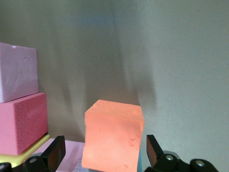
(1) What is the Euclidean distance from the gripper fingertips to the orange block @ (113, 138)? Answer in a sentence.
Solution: The distance from the fingertips to the orange block @ (113, 138) is 2.8 cm.
